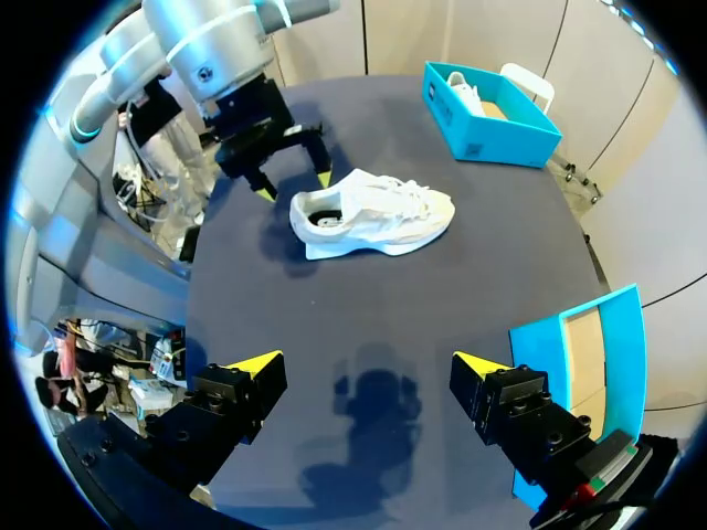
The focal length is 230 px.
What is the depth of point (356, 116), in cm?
57.6
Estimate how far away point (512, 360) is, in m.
0.338
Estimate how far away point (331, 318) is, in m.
0.380
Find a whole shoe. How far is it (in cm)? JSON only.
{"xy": [370, 215], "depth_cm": 32.7}
